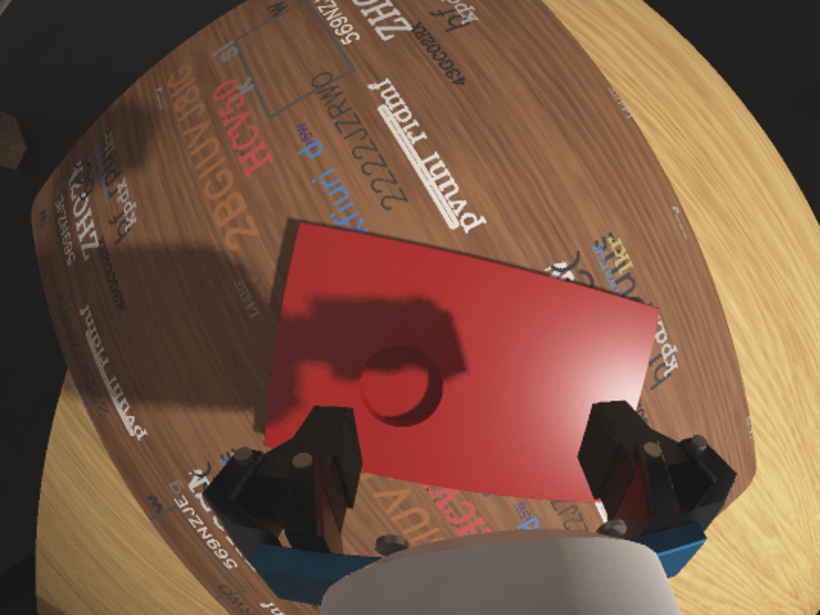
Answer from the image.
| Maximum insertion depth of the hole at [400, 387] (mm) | 7 |
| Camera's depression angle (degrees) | 88 |
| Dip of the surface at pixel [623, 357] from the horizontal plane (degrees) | 0 |
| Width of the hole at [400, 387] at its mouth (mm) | 34 |
